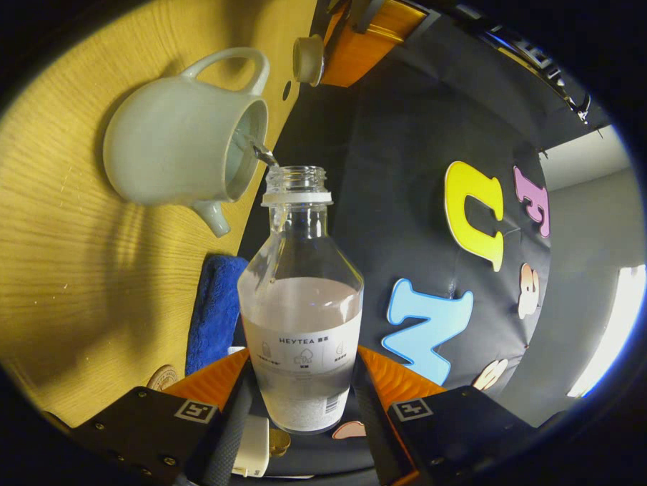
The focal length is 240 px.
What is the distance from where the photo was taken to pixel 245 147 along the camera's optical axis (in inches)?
4.31

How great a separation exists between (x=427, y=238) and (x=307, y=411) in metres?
0.50

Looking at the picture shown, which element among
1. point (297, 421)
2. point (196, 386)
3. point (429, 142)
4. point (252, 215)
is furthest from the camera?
point (429, 142)

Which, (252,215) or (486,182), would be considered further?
(486,182)

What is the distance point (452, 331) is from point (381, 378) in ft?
1.83

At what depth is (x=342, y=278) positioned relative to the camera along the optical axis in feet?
0.31

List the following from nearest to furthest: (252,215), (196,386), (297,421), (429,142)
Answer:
(196,386), (297,421), (252,215), (429,142)

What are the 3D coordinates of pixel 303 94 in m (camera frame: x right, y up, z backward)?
(-0.044, 0.476, -0.514)

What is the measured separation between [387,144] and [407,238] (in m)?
0.28

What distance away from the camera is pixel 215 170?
2.70 inches

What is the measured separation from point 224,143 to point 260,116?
1.81 inches

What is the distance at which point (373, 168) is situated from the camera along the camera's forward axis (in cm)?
51.6

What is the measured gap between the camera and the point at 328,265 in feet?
0.31

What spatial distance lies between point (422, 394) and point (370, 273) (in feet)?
1.33

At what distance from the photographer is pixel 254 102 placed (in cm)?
7.5

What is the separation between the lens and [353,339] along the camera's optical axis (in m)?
0.10

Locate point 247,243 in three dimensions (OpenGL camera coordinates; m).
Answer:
(-0.154, 0.000, -0.447)

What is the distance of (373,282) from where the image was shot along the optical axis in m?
0.47

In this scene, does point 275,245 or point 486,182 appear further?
point 486,182

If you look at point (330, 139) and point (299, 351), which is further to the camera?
point (330, 139)

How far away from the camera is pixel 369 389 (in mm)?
85

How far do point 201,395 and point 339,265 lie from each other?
0.302 feet

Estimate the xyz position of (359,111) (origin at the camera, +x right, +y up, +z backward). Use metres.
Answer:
(0.110, 0.421, -0.542)
